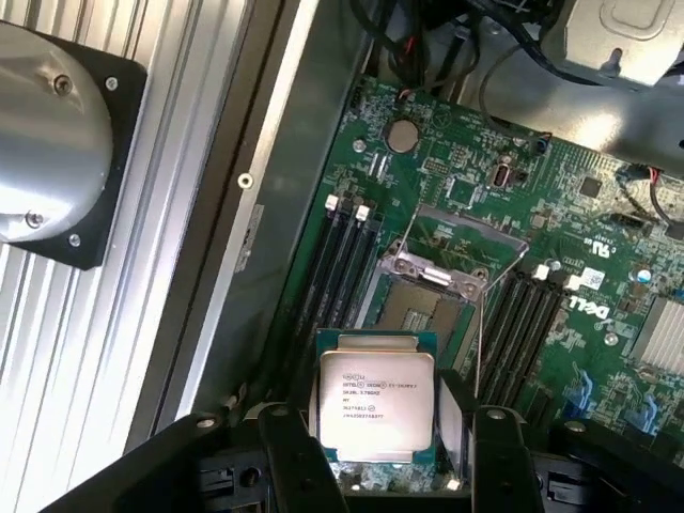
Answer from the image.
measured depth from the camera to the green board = 263 millimeters
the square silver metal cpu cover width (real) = 38 millimeters
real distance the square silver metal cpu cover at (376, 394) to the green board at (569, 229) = 192 millimeters
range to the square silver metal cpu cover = 139 millimeters
